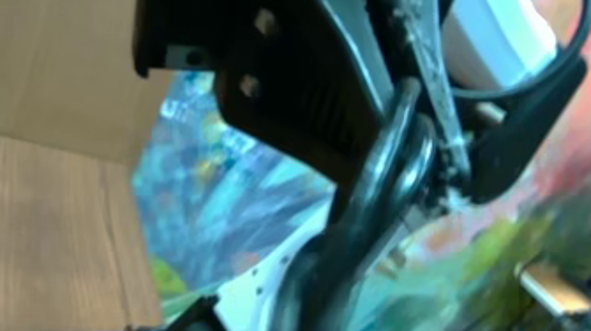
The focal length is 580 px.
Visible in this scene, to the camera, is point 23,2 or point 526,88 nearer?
point 526,88

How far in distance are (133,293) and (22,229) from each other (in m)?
0.163

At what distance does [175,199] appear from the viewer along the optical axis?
1.045 m

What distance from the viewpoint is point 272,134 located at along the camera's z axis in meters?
0.170

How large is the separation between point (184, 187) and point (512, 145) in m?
0.706

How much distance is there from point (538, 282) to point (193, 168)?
0.920 m

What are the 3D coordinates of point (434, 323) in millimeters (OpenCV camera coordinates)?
(365, 420, 1560)

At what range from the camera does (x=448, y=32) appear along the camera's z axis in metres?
0.374

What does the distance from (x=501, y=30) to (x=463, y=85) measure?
4.5 cm

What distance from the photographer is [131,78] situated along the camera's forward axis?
0.887 m

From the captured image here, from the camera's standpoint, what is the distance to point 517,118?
1.383 ft

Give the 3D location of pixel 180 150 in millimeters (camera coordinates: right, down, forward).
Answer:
(-203, -26, 996)

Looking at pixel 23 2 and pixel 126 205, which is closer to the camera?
pixel 23 2

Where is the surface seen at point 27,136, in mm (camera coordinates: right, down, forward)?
(-425, -46, 870)

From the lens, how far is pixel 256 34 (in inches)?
6.43

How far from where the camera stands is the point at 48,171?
2.720 ft

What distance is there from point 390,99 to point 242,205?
98.4 cm

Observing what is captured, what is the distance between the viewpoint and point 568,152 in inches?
54.77

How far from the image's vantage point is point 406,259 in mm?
1391

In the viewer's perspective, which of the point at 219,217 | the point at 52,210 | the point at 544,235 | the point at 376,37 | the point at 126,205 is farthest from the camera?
the point at 544,235

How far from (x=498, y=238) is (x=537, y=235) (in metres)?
0.116

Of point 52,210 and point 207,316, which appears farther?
point 52,210

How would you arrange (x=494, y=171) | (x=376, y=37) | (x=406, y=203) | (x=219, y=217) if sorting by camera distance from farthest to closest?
(x=219, y=217), (x=494, y=171), (x=376, y=37), (x=406, y=203)
